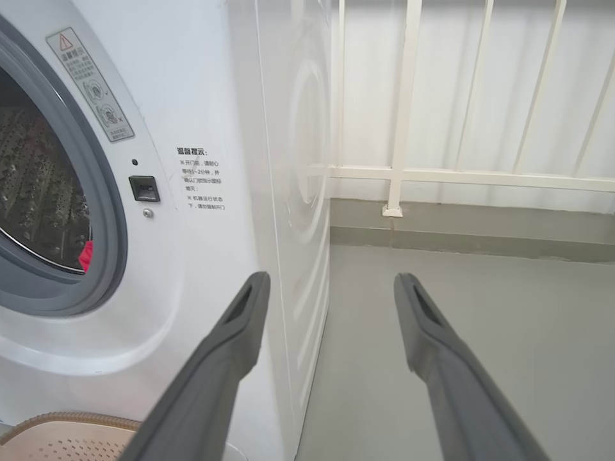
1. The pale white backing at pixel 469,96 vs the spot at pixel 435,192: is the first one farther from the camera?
No
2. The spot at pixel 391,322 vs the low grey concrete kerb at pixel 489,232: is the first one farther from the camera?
No
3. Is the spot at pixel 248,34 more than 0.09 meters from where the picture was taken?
Yes
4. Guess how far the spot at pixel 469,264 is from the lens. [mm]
1025 millimeters
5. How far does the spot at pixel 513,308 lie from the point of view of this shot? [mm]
816 millimeters
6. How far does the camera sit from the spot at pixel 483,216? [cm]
119.7 centimeters
